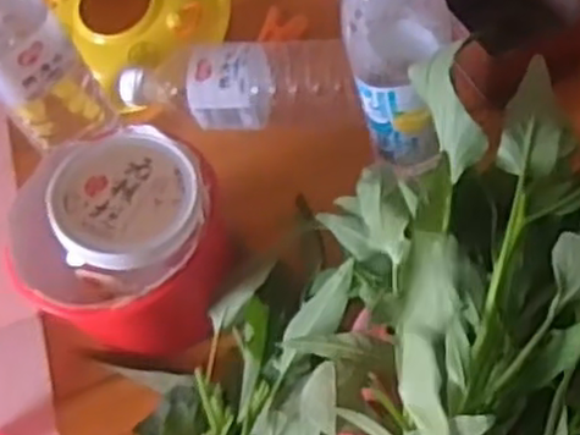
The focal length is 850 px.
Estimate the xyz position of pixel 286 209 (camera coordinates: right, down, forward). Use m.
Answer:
(0.001, -0.007, 0.640)

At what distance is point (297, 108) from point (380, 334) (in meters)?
0.23

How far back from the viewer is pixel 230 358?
0.58m

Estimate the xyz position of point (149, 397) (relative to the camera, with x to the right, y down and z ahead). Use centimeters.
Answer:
(-8.9, 11.8, 60.4)

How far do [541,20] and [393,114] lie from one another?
192 mm

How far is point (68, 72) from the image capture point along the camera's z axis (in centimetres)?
61.6

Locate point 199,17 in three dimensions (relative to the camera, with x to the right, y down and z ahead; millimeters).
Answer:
(-71, -166, 713)

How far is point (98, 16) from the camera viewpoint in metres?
0.74

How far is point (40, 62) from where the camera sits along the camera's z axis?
59.7 centimetres

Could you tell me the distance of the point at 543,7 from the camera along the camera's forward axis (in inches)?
25.95

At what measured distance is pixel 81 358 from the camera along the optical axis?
62.2 cm

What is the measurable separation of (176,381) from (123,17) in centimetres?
33.2

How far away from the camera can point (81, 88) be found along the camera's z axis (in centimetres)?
63.1

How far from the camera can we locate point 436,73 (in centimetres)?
47.7

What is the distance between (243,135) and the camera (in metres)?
0.71
